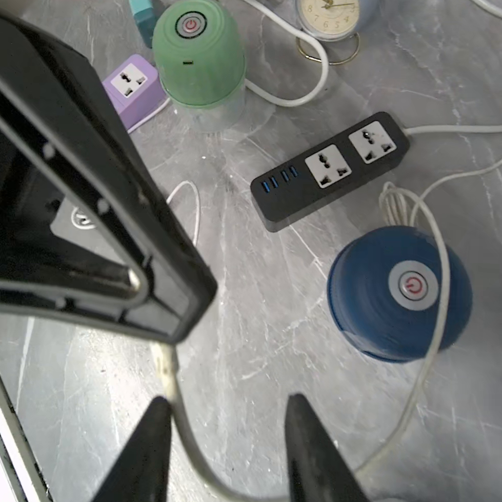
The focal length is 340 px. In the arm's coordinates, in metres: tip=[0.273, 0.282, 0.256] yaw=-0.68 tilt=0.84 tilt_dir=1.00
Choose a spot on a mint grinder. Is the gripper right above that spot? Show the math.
Mint grinder: at (200, 58)
Going straight down, the gripper lands at: (254, 378)
Gap right in the image ≈ -0.035 m
Gap up in the image ≈ 0.244 m
Image right, in the arm's axes = (cos(yaw), sin(yaw)) = (cos(-0.68), sin(-0.68)) = (0.778, -0.629)
Image up, in the arm's axes = (-sin(yaw), cos(yaw)) = (0.629, 0.778)
Move = gap right × image right + gap up × image up = -0.035 × (0.778, -0.629) + 0.244 × (0.629, 0.778) = (0.126, 0.212) m
Target = tip + move = (0.273, 0.282) + (0.126, 0.212) = (0.399, 0.494) m
Distance to move = √(0.126² + 0.212²) = 0.247 m
Lined up (within 0.02 m)? 0.247 ≥ 0.02, so no
